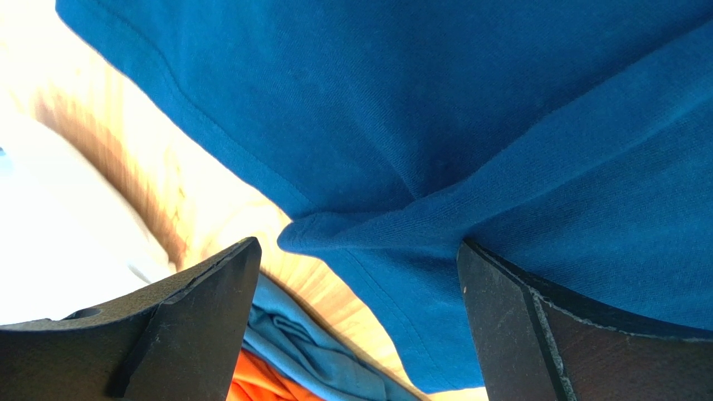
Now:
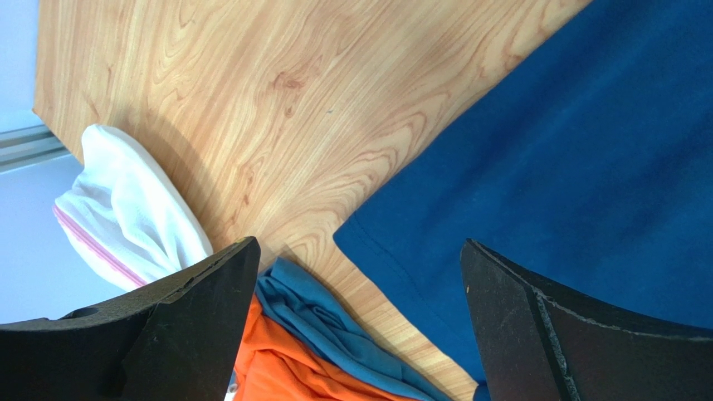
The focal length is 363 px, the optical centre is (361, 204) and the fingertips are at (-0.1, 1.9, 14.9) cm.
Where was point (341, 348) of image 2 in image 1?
[306, 369]
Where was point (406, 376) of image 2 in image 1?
[392, 397]
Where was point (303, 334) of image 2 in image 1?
[260, 352]
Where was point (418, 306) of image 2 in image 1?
[397, 315]
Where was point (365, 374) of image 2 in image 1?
[337, 398]
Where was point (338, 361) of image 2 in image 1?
[304, 384]
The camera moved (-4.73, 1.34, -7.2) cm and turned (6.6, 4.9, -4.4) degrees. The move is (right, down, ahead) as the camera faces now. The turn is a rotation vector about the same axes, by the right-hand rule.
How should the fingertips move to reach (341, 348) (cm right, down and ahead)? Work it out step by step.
Match in image 1: (306, 369)
Lens distortion: small
With the camera's turn undone = (306, 369) rotated by (-6.6, -4.9, 4.4) degrees = (254, 420)
Shift in x = 254 - 341 = -87 px
Pixels from centre = 254 - 361 = -107 px
Depth = (focal length * move right - pixels from centre * move ahead) / shift = (363 * (-4.73) - (-107) * (-7.2)) / (-87) = (-1716.99 - 770.4) / (-87) = -2487.39 / (-87) = 28.6 cm
Right of the camera: about -1.6 cm
Down from the camera: about 11.5 cm
From the fingertips = (right, down, depth) - fingertips = (-1.6, 11.5, 28.6) - (-0.1, 1.9, 14.9) = (-1.5, 9.6, 13.7) cm
If I closed now, would that point be between the fingertips? no
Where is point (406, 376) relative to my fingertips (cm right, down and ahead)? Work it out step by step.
Match in image 1: (392, 397)
Lens distortion: small
With the camera's turn undone = (392, 397) rotated by (-6.6, -4.9, 4.4) degrees = (344, 455)
Shift in y = 455 - 376 = 79 px
Pixels from centre = 455 - 204 = 251 px
Depth = (focal length * move down - pixels from centre * move ahead) / shift = (363 * 1.34 - 251 * (-7.2)) / 79 = (486.42 - (-1807.2)) / 79 = 2293.62 / 79 = 29.0 cm
Right of the camera: about 3.6 cm
Down from the camera: about 14.0 cm
From the fingertips = (right, down, depth) - fingertips = (3.6, 14.0, 29.0) - (-0.1, 1.9, 14.9) = (3.7, 12.1, 14.1) cm
If I closed now, would that point be between the fingertips? no
